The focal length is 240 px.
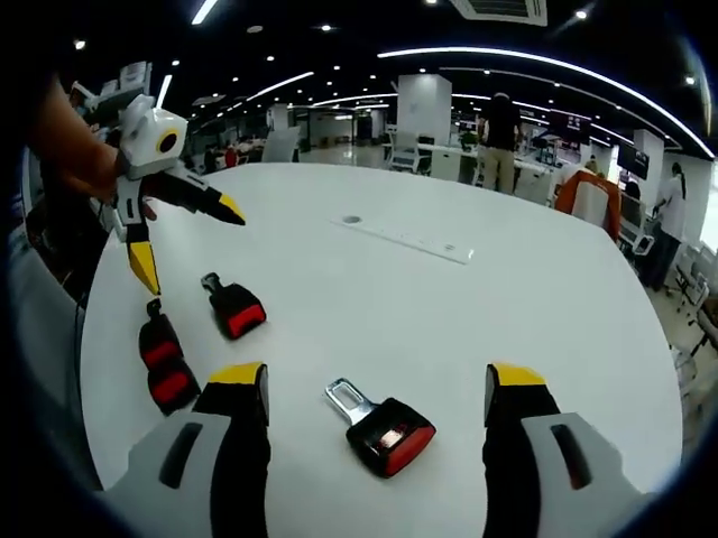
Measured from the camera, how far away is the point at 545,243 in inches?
17.09

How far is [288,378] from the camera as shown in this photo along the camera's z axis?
0.19m

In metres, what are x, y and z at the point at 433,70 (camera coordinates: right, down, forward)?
(1.499, -4.333, 3.810)

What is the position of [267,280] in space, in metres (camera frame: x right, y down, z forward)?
(-0.138, 0.023, 0.313)

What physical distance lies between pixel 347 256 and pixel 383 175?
0.67 m

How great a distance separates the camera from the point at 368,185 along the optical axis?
30.55 inches

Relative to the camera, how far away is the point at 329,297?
0.936 feet

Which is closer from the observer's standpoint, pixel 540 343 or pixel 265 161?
pixel 540 343

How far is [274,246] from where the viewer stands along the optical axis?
404mm

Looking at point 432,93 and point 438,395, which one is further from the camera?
point 432,93

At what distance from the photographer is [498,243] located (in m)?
0.42

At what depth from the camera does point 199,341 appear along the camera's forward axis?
0.21 metres

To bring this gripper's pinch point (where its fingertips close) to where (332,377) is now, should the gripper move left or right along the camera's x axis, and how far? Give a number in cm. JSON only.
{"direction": "left", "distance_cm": 3.3}

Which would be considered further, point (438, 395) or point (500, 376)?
point (438, 395)

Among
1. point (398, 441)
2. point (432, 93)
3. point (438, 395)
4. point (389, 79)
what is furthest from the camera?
point (389, 79)

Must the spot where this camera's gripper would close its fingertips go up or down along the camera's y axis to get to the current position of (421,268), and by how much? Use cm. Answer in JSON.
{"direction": "up", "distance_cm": 5.6}

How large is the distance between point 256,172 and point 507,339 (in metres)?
1.34

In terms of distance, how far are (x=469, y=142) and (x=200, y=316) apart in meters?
3.32

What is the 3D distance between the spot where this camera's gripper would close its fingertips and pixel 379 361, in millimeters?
86

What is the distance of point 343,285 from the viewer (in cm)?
30.8

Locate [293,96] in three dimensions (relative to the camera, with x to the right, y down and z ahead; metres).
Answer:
(-2.006, -4.610, 5.124)

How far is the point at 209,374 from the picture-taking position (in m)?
0.17

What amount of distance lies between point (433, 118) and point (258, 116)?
178.60 inches

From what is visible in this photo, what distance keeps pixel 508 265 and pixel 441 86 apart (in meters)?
5.50

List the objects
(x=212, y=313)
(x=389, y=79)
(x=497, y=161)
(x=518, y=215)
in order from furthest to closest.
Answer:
1. (x=389, y=79)
2. (x=497, y=161)
3. (x=518, y=215)
4. (x=212, y=313)

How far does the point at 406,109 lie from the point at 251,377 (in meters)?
5.68

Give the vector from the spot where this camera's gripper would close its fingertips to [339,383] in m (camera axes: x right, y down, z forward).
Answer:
(-0.027, 0.040, 0.057)
